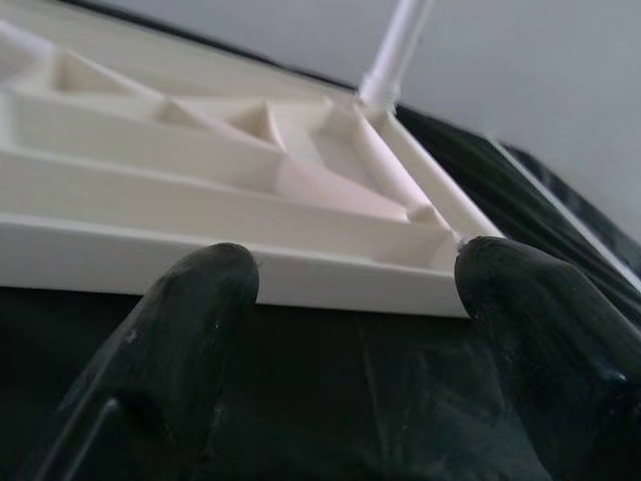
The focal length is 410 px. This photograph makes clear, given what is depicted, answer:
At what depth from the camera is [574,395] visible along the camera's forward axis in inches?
2.36

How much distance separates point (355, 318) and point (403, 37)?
328 mm

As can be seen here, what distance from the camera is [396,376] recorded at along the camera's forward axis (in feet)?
0.734

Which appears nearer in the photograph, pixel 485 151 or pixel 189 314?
pixel 189 314

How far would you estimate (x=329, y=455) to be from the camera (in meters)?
0.177

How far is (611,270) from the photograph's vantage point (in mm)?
497

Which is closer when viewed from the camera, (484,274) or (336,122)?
(484,274)

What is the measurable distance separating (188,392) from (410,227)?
0.202 metres

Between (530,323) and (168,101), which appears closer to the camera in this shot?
(530,323)

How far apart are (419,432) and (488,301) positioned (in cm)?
15.0

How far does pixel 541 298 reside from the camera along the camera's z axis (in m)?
0.068

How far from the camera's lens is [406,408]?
0.210m

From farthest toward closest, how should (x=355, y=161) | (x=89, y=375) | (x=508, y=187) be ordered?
(x=508, y=187) → (x=355, y=161) → (x=89, y=375)

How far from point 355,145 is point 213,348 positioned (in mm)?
365

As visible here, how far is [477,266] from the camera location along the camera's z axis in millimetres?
87

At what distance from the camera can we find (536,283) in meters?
0.072

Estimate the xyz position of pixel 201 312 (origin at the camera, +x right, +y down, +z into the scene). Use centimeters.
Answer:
(-2.0, 1.2, 6.7)

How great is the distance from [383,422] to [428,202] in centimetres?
15.9

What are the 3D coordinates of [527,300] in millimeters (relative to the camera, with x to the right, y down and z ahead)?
(35, 10, 69)

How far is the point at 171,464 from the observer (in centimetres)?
6.2

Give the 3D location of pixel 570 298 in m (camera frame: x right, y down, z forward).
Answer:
(0.041, 0.010, 0.067)

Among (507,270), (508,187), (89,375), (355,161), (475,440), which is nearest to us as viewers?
(89,375)
